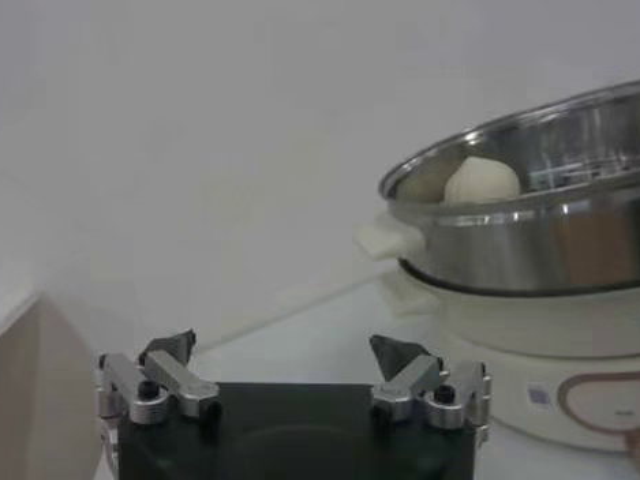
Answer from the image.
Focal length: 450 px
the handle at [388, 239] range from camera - 15 in
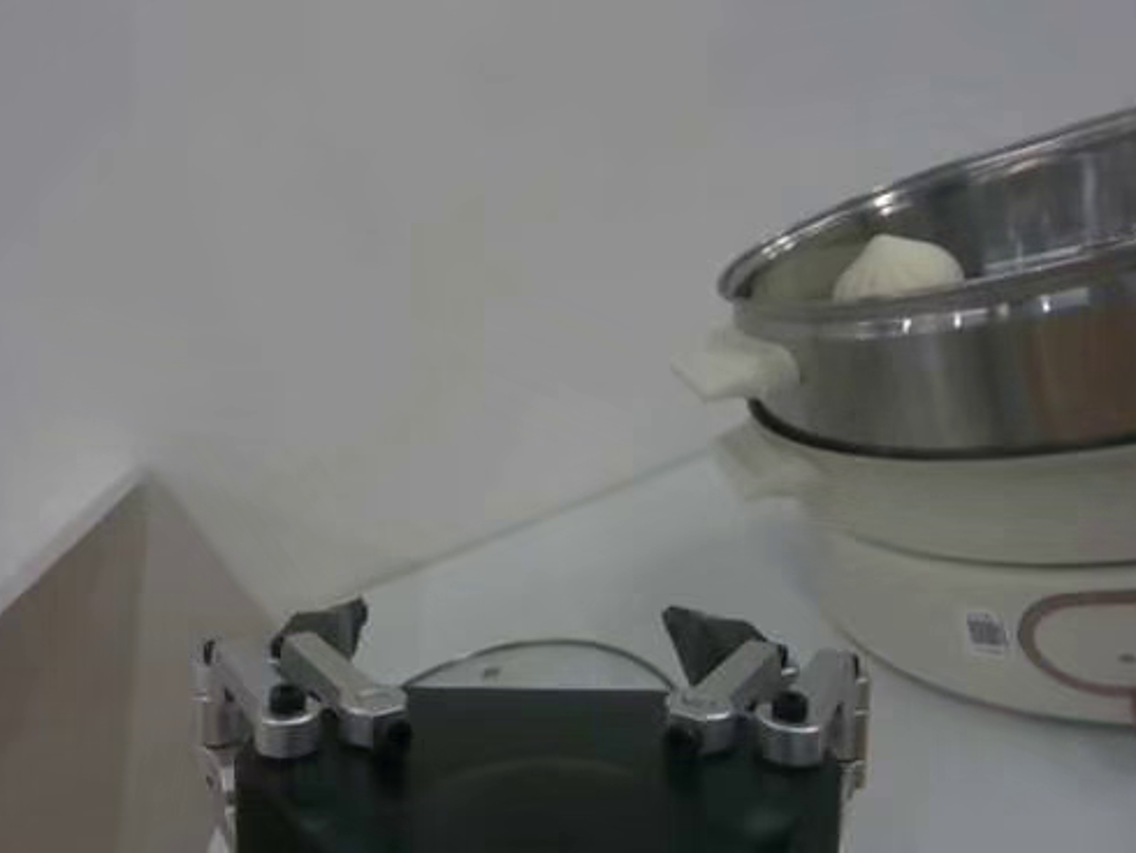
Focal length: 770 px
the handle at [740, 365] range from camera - 15 in
